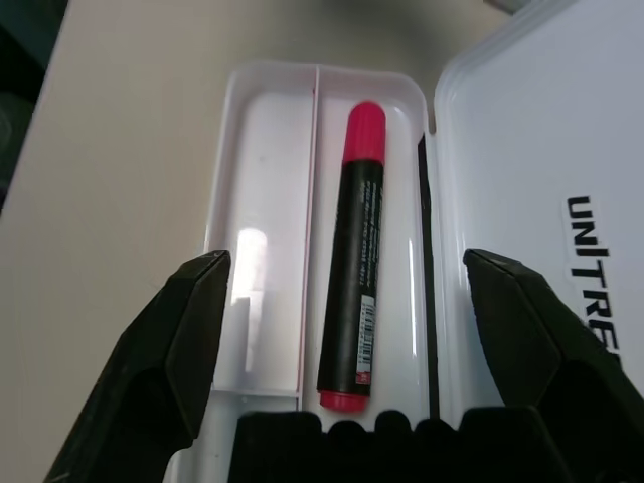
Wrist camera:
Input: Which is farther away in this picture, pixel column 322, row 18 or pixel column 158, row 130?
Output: Pixel column 322, row 18
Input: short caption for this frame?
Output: Marker in an open white case
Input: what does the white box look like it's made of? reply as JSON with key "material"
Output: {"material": "plastic"}
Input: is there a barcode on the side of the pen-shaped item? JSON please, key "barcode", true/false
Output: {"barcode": true}
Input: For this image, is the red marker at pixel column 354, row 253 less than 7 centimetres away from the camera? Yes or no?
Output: No
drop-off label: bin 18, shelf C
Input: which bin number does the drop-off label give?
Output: The drop-off label gives bin 18.
